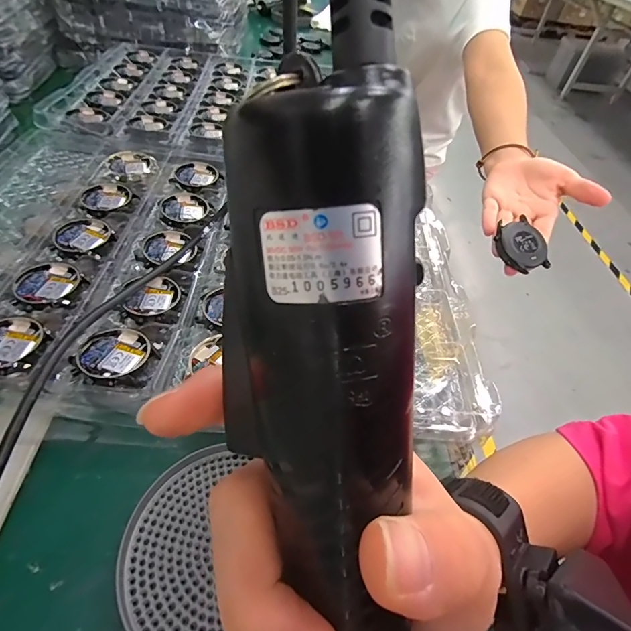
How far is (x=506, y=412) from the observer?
122.9 cm

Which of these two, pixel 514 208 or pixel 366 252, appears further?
pixel 514 208

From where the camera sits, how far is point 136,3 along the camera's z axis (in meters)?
0.643

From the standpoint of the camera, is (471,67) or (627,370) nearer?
(471,67)

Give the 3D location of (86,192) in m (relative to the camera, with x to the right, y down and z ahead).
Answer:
(-0.220, -0.118, 0.371)

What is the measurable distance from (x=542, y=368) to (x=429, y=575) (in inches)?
56.94

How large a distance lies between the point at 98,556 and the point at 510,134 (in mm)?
569

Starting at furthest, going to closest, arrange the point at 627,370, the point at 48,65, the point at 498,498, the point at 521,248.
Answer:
1. the point at 627,370
2. the point at 48,65
3. the point at 521,248
4. the point at 498,498

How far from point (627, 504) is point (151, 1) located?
2.894 feet

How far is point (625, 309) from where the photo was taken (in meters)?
1.558

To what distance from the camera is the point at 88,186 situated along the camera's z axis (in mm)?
383

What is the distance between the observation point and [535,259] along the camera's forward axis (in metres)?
0.339

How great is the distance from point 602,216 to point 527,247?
6.954 ft

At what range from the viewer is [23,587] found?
20.4 centimetres

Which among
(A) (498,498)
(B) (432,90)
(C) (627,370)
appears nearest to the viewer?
(A) (498,498)

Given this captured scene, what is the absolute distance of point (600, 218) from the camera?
195.9 centimetres

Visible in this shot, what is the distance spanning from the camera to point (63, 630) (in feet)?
0.650

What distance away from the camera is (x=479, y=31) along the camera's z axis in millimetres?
564

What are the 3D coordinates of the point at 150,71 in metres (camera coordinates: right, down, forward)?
(-0.245, -0.363, 0.576)

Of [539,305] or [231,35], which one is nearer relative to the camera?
[231,35]

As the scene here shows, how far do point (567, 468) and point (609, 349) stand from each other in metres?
1.470

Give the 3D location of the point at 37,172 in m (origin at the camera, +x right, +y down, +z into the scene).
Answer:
(-0.283, -0.146, 0.395)

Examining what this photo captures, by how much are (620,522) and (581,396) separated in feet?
4.129
